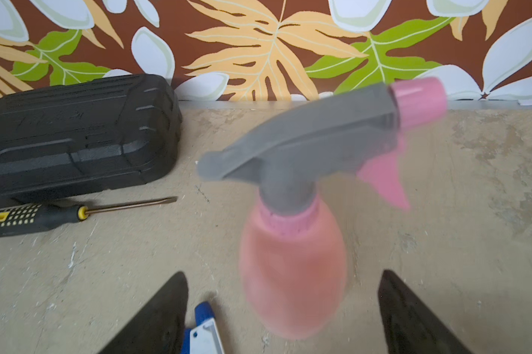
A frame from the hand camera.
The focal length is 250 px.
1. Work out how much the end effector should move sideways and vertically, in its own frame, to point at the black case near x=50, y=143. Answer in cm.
Left by 25.0 cm; down by 3.4 cm.
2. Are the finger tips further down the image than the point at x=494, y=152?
Yes.
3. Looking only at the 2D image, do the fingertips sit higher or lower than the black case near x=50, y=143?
Lower.
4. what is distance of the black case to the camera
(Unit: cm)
27.1 cm.
